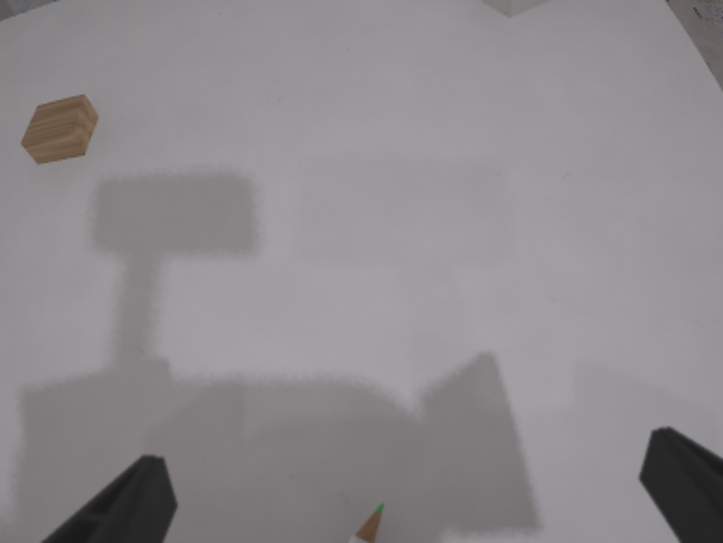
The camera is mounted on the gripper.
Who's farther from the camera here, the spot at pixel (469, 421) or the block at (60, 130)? The block at (60, 130).
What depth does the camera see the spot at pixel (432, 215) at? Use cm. 22.6 centimetres.
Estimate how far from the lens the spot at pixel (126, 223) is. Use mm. 240 millimetres.
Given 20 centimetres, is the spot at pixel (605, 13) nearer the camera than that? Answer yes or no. No.
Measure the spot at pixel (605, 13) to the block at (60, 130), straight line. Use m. 0.337 metres.
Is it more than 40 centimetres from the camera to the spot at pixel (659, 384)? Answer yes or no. No.
